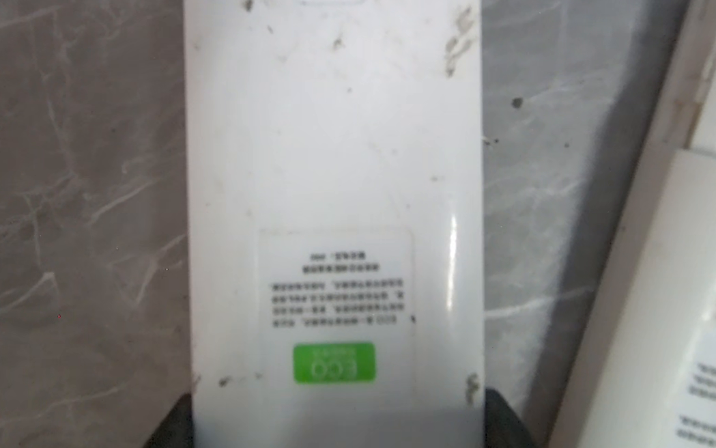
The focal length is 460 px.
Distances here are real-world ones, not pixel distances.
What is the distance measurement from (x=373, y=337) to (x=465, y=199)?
1.12 inches

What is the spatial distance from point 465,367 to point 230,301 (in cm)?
4.4

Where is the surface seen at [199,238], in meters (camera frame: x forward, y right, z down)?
(0.084, -0.029, 0.002)

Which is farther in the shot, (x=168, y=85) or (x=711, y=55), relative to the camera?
(x=168, y=85)

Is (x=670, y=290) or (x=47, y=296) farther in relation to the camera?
(x=47, y=296)

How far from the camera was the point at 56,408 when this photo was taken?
0.144 meters

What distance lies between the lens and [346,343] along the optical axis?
86 mm

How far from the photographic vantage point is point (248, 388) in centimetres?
8.7

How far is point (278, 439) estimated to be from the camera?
8.8 centimetres

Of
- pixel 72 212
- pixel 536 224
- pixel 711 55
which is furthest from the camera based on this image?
pixel 72 212

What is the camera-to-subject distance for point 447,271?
85mm

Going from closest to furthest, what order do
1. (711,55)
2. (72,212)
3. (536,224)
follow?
(711,55) → (536,224) → (72,212)

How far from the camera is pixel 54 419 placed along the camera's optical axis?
5.71 inches

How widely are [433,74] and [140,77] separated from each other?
0.077 m

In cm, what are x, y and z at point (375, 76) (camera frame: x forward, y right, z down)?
(7.9, 0.3, -2.5)

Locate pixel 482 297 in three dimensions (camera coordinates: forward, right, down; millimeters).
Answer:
(86, 22, 12)

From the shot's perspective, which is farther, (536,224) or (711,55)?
(536,224)

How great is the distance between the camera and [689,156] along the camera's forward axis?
8.3 cm

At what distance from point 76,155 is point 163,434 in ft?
0.254

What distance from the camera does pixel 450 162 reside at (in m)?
0.082

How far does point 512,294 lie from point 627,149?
0.127ft

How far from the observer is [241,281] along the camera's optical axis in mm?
84

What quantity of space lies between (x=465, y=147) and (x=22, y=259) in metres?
0.130
